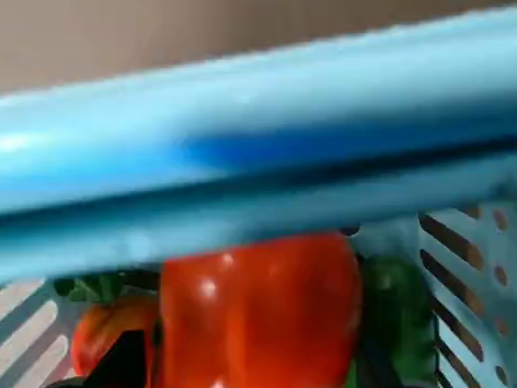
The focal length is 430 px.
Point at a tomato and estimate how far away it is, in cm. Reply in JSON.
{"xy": [261, 317], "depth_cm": 11.8}
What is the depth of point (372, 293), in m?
0.166
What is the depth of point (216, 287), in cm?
11.9
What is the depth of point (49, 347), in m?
0.170
